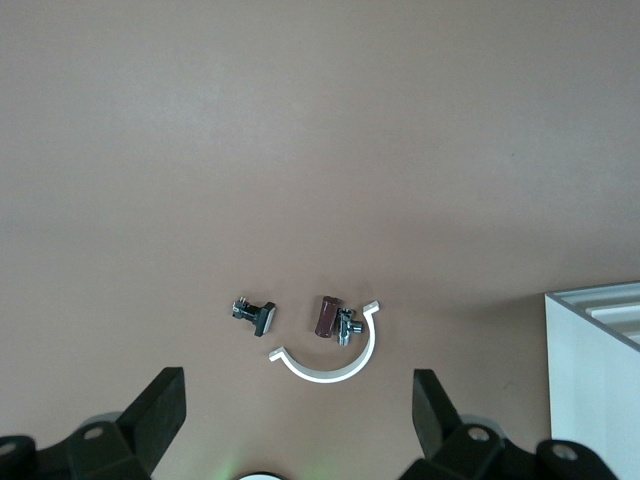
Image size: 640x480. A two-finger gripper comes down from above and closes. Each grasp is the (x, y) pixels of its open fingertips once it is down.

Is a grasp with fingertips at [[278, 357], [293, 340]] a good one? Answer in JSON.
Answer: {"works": false, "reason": "finger_hits_object"}

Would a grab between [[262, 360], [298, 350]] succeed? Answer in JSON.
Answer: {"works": true}

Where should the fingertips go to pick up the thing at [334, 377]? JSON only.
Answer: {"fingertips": [[340, 357], [355, 381]]}

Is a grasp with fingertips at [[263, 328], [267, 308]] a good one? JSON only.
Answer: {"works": false, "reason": "too_narrow"}

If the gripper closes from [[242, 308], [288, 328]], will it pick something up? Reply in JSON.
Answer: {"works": false, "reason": "finger_hits_object"}

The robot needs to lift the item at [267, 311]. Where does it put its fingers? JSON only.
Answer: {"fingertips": [[251, 334], [255, 300]]}

